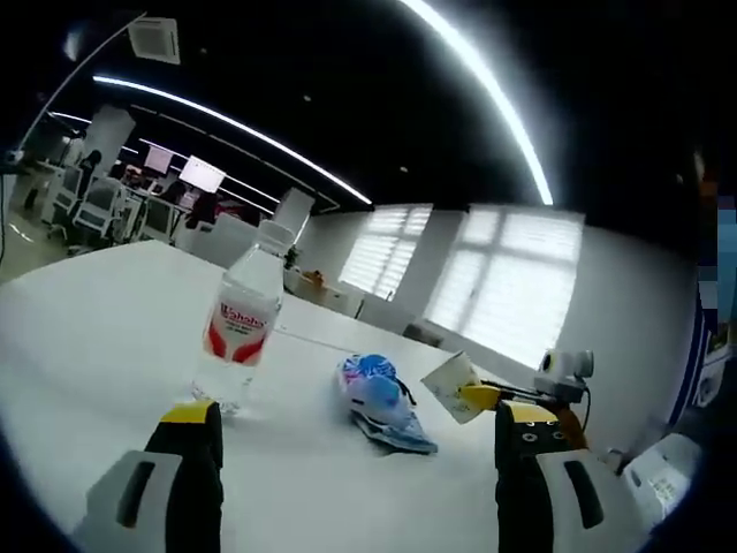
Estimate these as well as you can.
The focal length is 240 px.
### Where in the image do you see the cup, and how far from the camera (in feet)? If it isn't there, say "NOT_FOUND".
column 451, row 386, 1ft

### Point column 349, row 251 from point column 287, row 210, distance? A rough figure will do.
7ft

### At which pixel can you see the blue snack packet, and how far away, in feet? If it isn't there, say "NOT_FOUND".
column 380, row 401, 1ft

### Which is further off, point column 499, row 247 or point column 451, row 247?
point column 451, row 247

